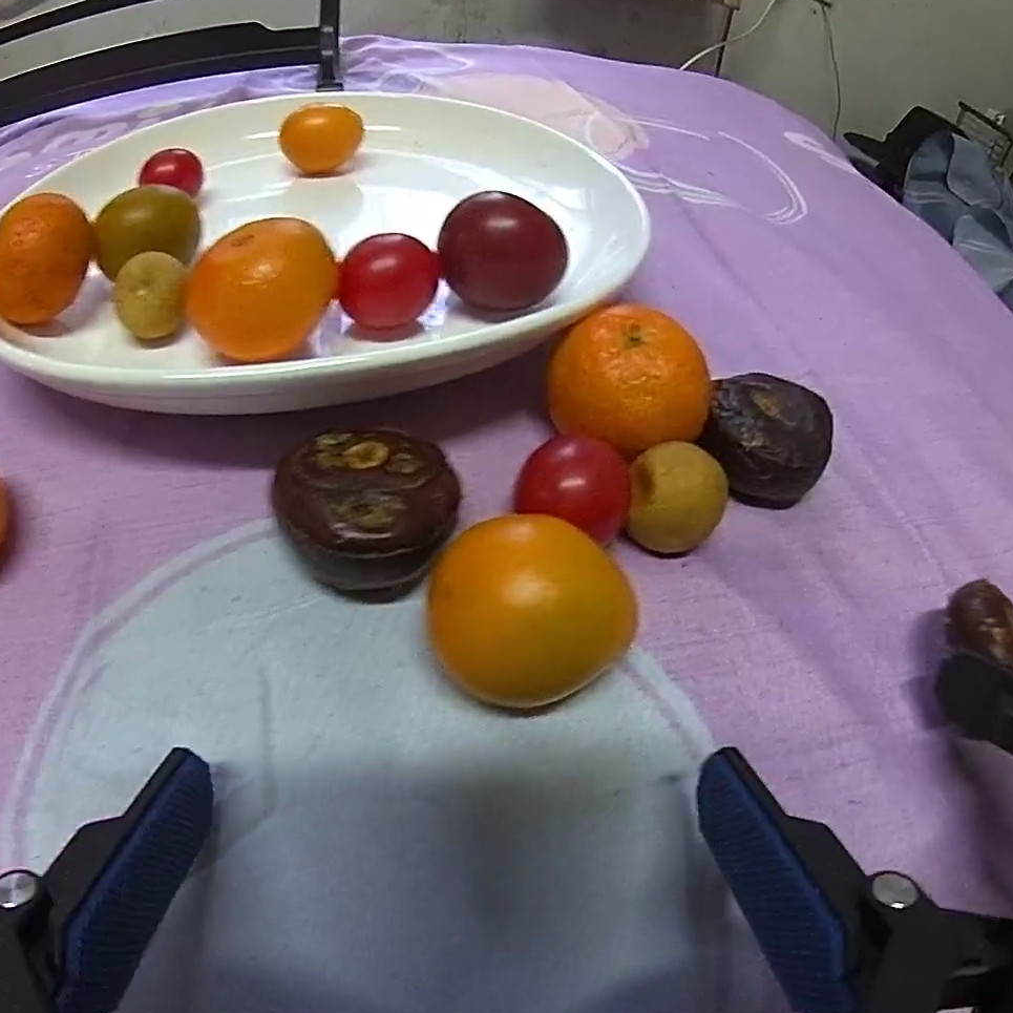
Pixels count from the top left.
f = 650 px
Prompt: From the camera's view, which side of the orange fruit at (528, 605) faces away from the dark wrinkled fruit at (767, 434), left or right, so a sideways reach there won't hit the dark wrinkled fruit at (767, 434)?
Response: left

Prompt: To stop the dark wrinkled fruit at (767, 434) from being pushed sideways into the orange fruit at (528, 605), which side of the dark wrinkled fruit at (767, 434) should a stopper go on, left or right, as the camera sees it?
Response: left

